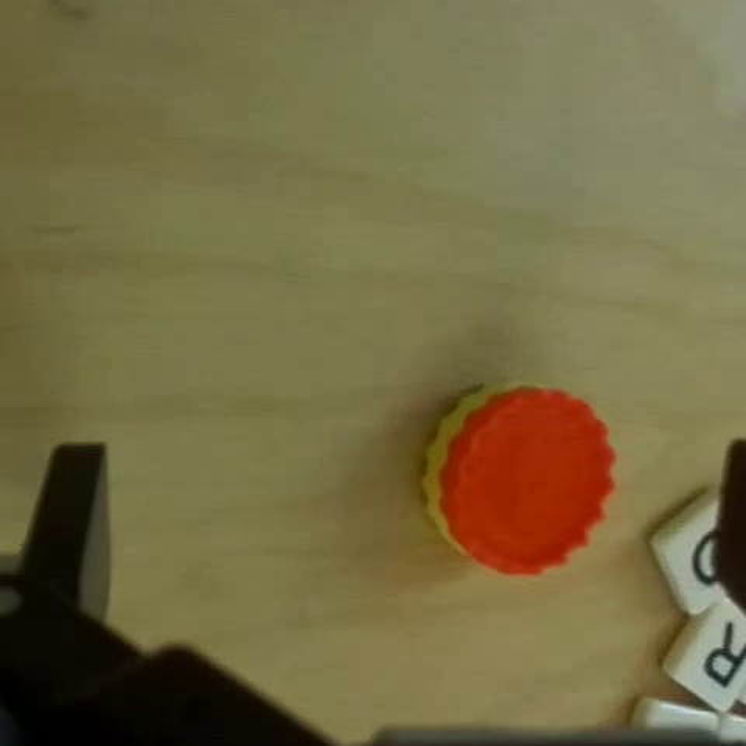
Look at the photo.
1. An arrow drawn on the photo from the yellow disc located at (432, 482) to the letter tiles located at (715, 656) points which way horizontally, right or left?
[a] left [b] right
b
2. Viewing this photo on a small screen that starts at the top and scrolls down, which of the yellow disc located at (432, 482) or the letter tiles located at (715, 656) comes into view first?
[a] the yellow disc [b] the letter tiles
a
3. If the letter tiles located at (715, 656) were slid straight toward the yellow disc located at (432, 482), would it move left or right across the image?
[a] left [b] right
a
